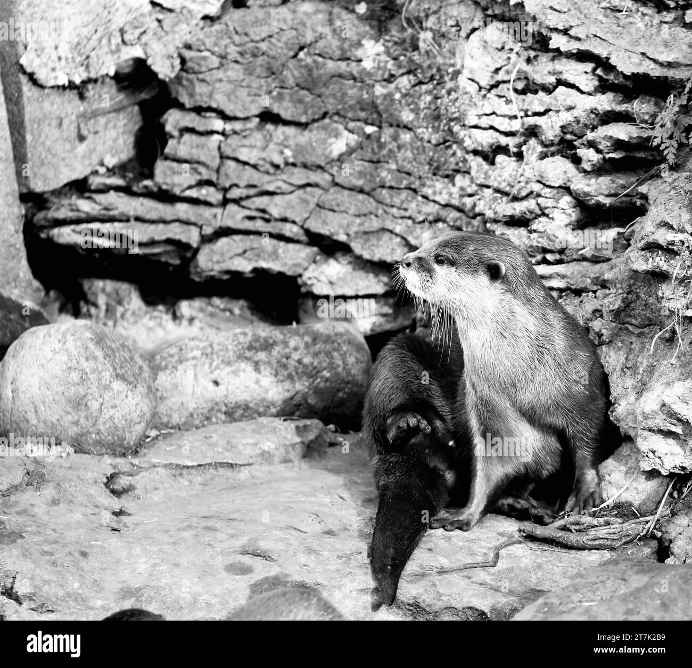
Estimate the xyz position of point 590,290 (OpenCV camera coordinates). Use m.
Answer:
(1.12, -0.20, 3.90)

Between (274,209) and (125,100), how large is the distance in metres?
1.04

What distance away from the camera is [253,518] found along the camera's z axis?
131 inches

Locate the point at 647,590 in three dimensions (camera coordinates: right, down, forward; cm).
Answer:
(84, 72, 238)

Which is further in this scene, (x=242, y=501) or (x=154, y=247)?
(x=154, y=247)

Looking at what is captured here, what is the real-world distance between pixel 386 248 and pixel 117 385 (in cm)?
161

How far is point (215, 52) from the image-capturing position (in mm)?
4668

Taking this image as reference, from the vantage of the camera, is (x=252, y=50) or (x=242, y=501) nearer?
(x=242, y=501)

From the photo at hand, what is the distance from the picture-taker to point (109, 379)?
12.8 feet

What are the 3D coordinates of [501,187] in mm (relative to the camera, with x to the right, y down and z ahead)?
(779, -734, 4262)

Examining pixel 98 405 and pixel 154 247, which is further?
pixel 154 247

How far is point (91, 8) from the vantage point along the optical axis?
4.49 m

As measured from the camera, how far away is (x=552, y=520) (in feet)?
11.4

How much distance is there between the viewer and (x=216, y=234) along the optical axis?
15.7ft

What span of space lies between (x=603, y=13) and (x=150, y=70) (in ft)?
7.88

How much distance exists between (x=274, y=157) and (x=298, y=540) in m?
2.34

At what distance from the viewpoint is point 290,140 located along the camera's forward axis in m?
4.70

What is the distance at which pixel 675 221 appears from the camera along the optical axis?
3.41 m

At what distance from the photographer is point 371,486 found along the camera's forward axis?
3834mm

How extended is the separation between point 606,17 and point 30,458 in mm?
3201

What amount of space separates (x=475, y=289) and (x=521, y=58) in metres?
1.34
